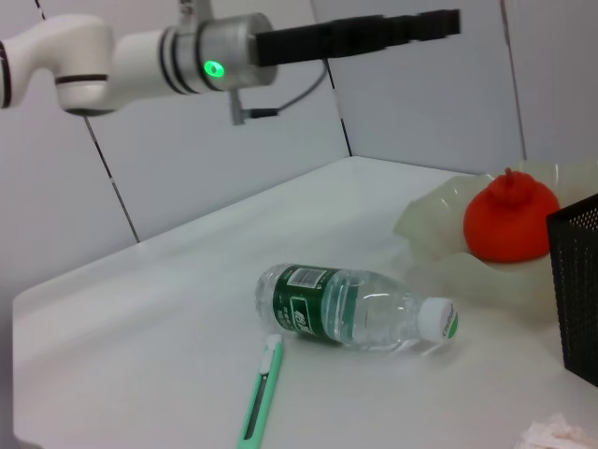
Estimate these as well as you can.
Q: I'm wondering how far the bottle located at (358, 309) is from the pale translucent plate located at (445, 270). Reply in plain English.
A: Somewhere around 90 millimeters.
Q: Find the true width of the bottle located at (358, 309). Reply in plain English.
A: I'd put it at 61 millimeters.
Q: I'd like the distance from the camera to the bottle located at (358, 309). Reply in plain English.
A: Estimated at 439 millimeters.
